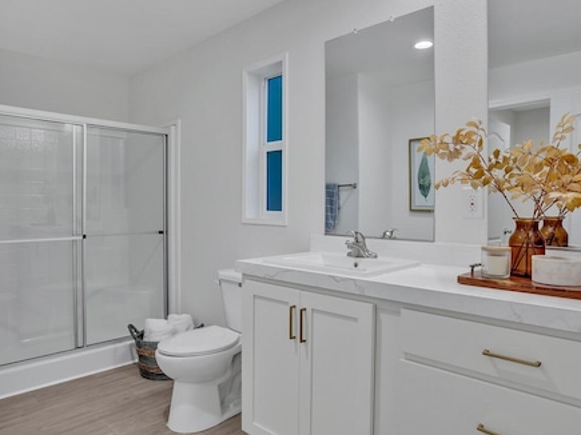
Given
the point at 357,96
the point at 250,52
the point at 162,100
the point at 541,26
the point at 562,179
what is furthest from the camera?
the point at 162,100

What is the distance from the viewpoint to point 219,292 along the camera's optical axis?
3017 millimetres

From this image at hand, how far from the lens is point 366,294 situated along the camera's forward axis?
150cm

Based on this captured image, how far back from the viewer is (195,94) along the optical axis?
3195 millimetres

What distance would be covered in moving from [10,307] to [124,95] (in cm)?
221

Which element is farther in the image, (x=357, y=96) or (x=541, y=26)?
(x=357, y=96)

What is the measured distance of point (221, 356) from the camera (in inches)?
86.9

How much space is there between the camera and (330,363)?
63.6 inches

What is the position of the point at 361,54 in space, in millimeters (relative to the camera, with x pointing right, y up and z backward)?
(358, 838, -2157)

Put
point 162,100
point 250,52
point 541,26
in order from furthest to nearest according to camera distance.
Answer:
point 162,100
point 250,52
point 541,26

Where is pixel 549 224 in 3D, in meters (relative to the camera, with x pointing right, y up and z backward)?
(0.92, -0.02, -1.56)

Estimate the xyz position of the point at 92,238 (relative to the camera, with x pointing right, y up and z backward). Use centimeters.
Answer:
(-152, -16, -315)

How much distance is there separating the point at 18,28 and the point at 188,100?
1.28 meters

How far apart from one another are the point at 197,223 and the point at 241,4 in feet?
5.18

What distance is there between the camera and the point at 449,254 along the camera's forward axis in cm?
187

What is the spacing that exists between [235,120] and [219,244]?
887 mm

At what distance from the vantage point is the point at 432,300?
134cm

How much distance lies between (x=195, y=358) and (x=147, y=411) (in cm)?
58

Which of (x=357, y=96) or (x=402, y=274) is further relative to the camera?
(x=357, y=96)

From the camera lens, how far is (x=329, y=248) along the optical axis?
2.29 meters

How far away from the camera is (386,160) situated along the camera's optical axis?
6.92 feet

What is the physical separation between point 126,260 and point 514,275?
2835 mm

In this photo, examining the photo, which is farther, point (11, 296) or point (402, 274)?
point (11, 296)
